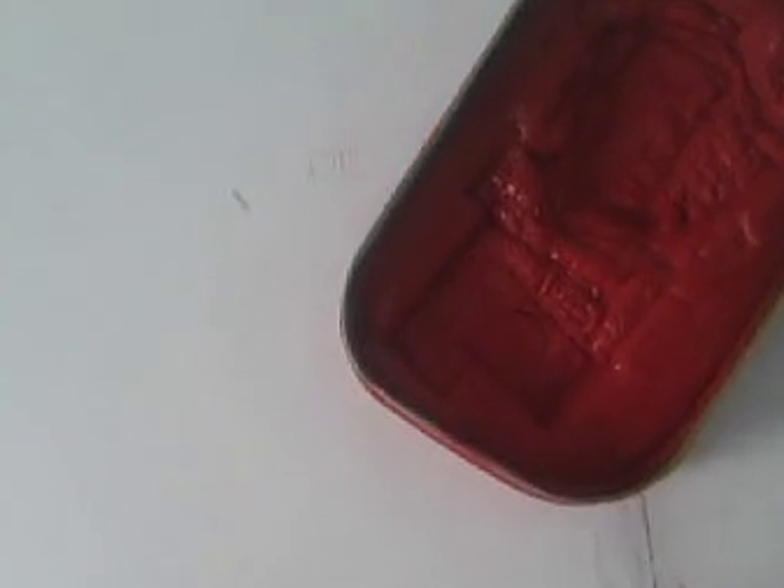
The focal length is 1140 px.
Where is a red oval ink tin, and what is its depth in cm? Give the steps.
Location: (643, 159)
Opposite edges: (466, 89), (783, 292)
Size in pixels = √((783 - 466)² + (292 - 89)²) = 376 px
True size ≈ 8.2 cm
Depth = focal length · true size / size in pixels = 1140 · 8.2 / 376 = 24.9 cm
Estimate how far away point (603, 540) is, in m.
0.266
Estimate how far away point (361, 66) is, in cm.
26.8
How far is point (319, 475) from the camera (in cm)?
26.9
